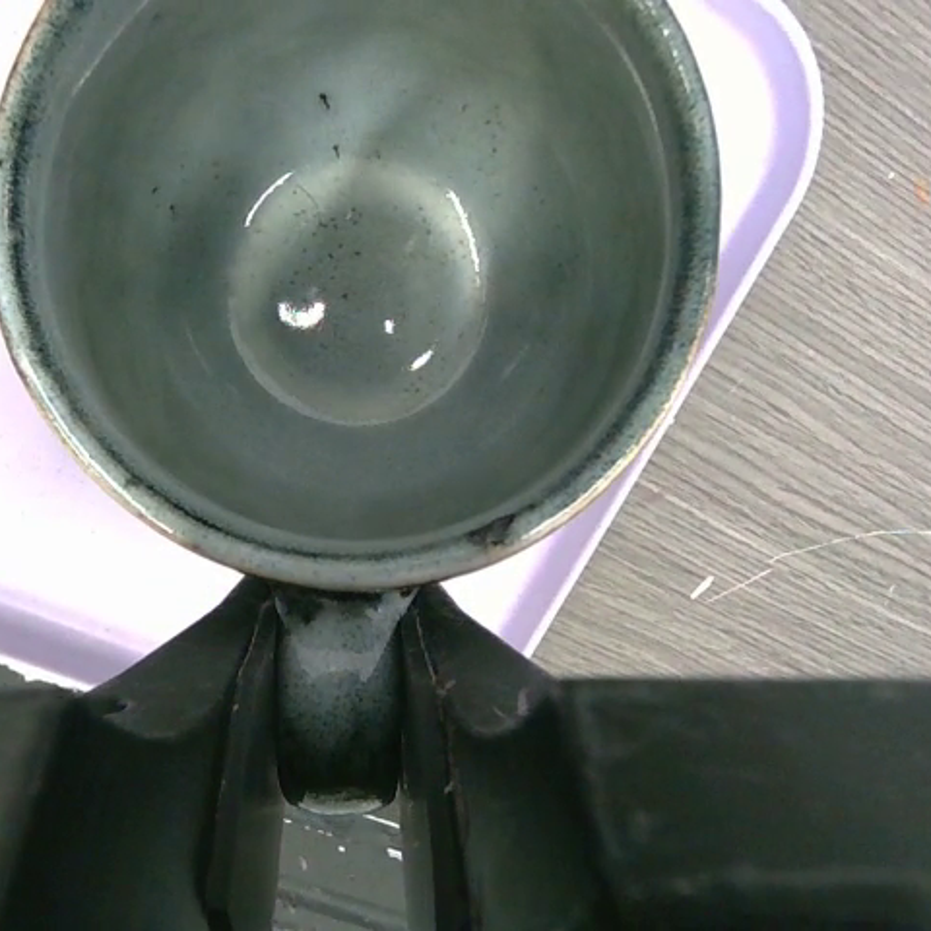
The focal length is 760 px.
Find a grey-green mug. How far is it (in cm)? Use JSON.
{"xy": [352, 272], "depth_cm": 12.7}
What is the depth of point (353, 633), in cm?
10.6
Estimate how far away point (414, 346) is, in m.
0.126
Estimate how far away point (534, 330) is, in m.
0.114
